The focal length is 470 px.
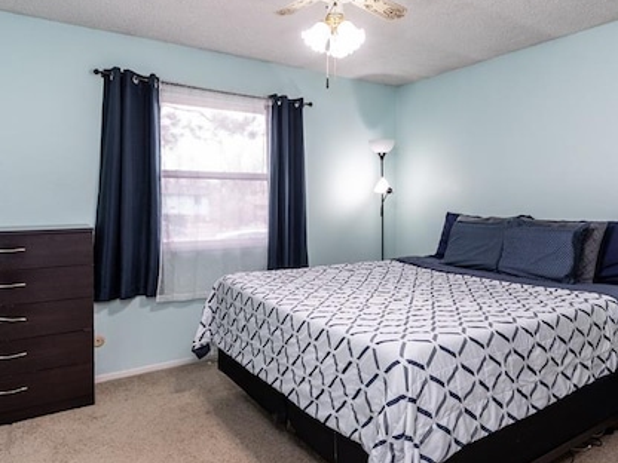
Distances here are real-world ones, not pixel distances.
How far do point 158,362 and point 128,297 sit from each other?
0.57 meters

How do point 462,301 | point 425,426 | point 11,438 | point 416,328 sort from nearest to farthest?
1. point 425,426
2. point 416,328
3. point 462,301
4. point 11,438

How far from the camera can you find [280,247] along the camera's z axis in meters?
4.18

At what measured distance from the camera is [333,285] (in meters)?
2.76

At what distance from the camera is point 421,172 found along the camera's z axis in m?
4.65

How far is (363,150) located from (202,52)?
67.2 inches

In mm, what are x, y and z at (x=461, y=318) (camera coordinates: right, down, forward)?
(644, 366, 1911)

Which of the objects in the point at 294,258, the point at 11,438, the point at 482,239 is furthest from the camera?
the point at 294,258

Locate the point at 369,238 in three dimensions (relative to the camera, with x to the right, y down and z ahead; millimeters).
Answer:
(644, 74, 4868)

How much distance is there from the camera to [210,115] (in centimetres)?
394

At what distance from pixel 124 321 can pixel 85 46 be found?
1943 millimetres

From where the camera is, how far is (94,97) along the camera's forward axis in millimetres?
3561

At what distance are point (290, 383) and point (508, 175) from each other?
2626 millimetres

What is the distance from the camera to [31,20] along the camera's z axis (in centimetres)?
337

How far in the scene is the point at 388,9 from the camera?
2.35m

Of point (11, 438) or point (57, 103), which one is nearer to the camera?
point (11, 438)

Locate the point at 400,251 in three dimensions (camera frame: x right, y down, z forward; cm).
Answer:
(100, 22, 500)

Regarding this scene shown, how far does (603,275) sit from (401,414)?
6.60ft

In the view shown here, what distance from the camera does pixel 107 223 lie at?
11.6 feet

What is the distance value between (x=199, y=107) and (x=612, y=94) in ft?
9.92

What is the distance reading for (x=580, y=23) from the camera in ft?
9.91

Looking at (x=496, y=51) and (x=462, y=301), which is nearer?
(x=462, y=301)

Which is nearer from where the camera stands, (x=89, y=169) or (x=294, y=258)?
(x=89, y=169)
